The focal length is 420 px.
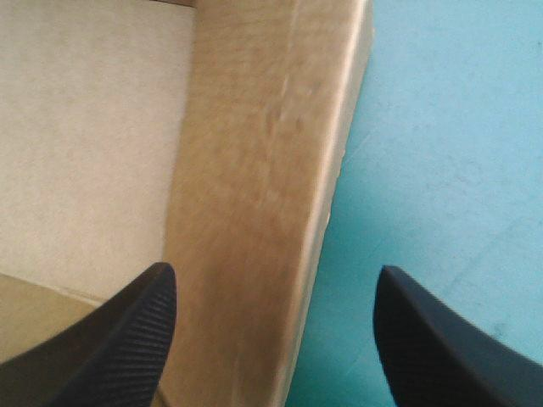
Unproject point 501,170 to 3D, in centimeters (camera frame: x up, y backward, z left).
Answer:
(0.7, -21.2, -11.6)

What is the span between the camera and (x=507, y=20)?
211 mm

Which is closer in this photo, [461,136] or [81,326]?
[81,326]

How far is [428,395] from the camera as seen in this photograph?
0.282 ft

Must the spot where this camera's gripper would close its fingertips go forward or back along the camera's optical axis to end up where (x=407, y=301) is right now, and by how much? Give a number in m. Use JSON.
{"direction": "back", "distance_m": 0.025}

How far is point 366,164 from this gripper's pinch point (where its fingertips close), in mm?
120

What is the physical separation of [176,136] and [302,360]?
0.466 feet

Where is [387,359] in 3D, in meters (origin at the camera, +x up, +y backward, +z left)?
(-0.046, -0.110, -0.030)

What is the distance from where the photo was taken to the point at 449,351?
3.07 inches

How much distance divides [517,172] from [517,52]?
60 mm

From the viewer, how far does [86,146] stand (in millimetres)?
246

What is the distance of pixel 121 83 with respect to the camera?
0.242m

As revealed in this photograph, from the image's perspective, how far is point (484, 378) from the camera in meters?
0.069

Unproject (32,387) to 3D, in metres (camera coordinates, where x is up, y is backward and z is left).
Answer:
(-0.030, -0.062, 0.035)

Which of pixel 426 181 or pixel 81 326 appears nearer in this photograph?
pixel 81 326

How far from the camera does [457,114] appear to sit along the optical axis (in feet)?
0.706

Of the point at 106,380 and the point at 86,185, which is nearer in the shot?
the point at 106,380

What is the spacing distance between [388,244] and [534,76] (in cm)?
11.0

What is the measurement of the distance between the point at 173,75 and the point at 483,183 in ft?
0.574

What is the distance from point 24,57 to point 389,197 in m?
0.228

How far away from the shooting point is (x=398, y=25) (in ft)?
0.721

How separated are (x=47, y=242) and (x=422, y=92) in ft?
0.745

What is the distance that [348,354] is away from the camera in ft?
0.740

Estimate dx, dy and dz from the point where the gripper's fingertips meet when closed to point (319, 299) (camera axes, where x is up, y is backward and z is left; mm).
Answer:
(-31, -105, -25)

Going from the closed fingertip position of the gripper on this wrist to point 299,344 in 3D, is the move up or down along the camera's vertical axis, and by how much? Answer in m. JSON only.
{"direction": "down", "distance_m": 0.056}
